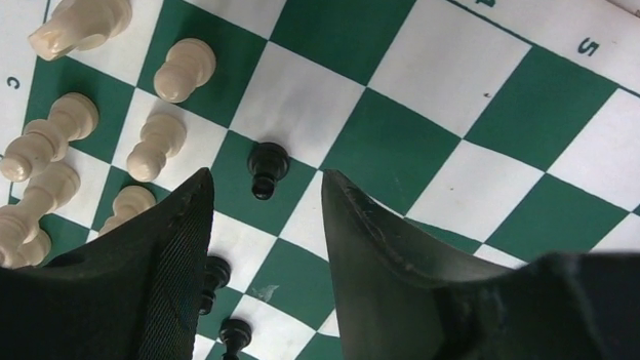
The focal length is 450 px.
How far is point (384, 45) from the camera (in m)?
0.144
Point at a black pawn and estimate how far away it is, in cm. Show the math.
Position in the image: (268, 157)
Edges: (249, 171), (287, 171)
Span in the image = 287 - 249 = 38 px
Actual span ≈ 1.4 cm
Distance = focal length * actual span / span in the image = 450 * 1.4 / 38 = 16.6 cm
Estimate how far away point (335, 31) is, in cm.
14.4
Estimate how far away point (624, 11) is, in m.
0.131
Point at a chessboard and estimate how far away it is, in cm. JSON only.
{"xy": [440, 75], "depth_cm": 14.6}
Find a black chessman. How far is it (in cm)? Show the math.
Position in the image: (216, 273)
Edges: (212, 307), (219, 257)
Span in the image = sqrt((219 - 212)^2 + (307 - 257)^2) = 50 px
Actual span ≈ 2.0 cm
Distance = focal length * actual span / span in the image = 450 * 2.0 / 50 = 18.0 cm
